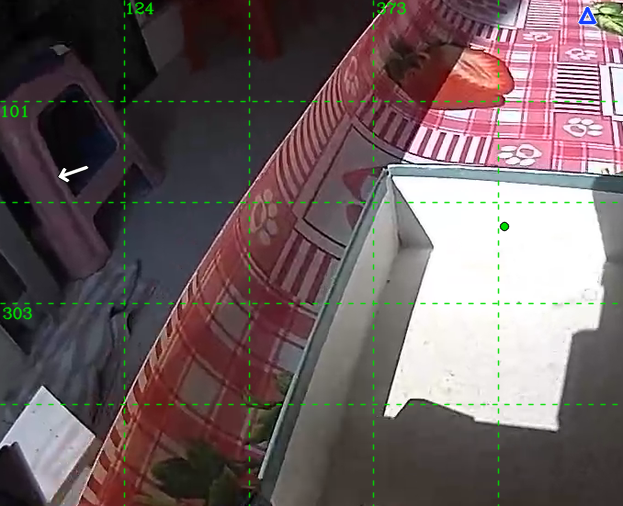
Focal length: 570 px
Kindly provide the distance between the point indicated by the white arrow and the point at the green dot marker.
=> 119.2 cm
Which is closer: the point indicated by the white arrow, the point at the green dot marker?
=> the point at the green dot marker
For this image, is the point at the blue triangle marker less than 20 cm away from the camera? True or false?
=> false
